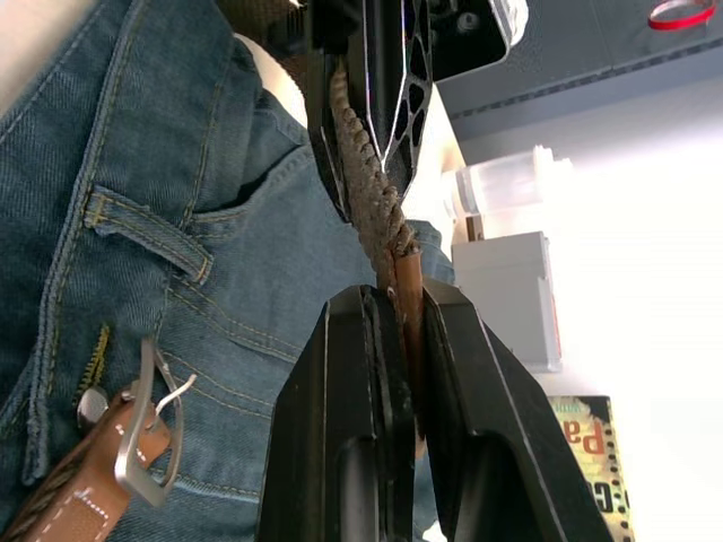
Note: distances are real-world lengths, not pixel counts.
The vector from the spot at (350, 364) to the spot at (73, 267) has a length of 12.4cm.
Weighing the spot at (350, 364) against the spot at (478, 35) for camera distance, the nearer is the spot at (350, 364).
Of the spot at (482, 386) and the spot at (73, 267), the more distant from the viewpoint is the spot at (73, 267).
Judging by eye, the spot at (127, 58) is 17.0cm from the camera.
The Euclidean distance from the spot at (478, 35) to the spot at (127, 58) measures 13.5cm.
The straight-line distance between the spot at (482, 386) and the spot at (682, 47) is 97.8cm.
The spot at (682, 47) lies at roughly 76.5cm from the camera.
